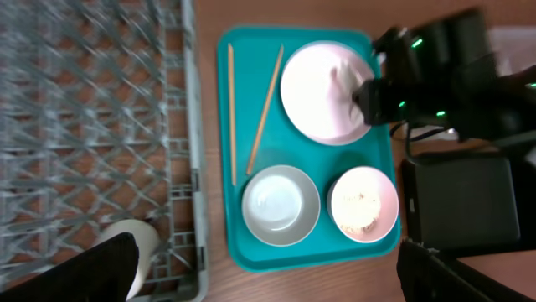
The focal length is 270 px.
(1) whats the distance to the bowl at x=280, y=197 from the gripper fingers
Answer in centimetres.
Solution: 35.9 cm
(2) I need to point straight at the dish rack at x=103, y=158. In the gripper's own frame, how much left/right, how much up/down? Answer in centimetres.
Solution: 24.4 cm to the left, 11.3 cm down
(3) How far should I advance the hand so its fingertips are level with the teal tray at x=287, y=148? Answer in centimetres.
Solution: 35.6 cm
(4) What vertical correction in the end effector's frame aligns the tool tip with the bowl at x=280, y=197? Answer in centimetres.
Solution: 19.4 cm down
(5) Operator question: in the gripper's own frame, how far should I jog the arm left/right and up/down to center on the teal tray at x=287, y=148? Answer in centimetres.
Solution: 3.2 cm to the right, 13.0 cm down
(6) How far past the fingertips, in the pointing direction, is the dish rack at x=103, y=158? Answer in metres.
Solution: 0.282 m
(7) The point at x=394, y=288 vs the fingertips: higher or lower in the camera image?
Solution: lower
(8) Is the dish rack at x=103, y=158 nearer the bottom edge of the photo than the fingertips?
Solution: no
